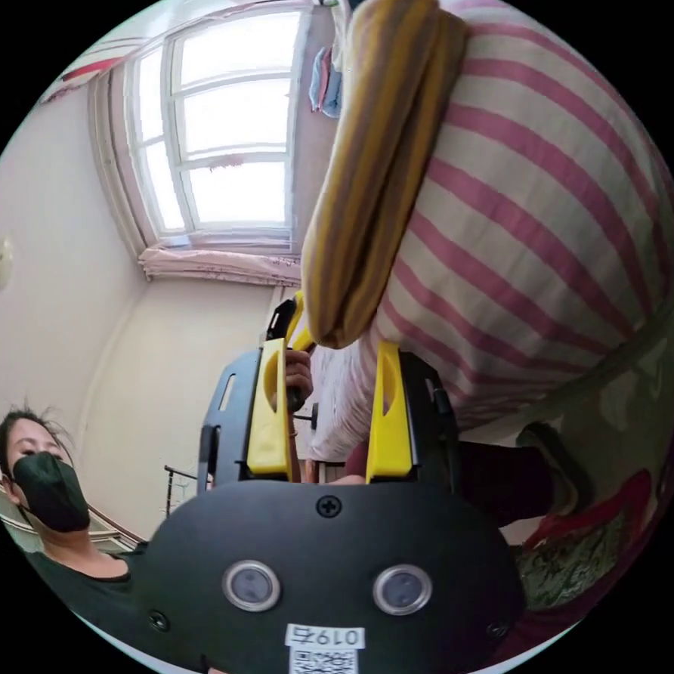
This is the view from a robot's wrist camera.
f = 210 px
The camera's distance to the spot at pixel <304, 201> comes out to 2390mm.
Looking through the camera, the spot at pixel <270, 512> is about 40mm away.
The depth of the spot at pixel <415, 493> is 45mm.
